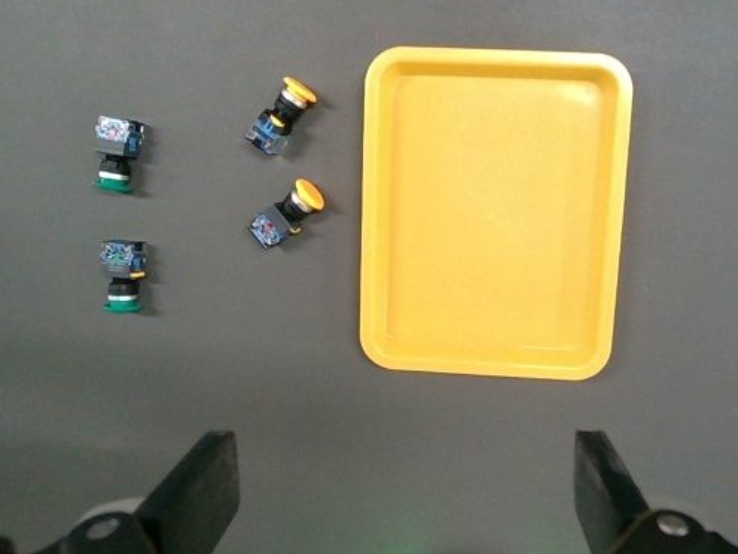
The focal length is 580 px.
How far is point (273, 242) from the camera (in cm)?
61.0
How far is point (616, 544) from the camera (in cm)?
10.7
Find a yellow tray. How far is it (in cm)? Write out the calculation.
Location: (488, 207)
Edge pixels: (482, 376), (500, 51)
Apparent size = √((500 - 482)² + (376 - 51)²) = 325 px
Physical size ≈ 33.1 cm
Depth = focal length × physical size / apparent size = 580 × 33.1 / 325 = 59.1 cm
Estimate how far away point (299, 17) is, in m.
0.602
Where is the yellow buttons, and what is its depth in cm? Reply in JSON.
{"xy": [281, 118], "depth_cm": 58.8}
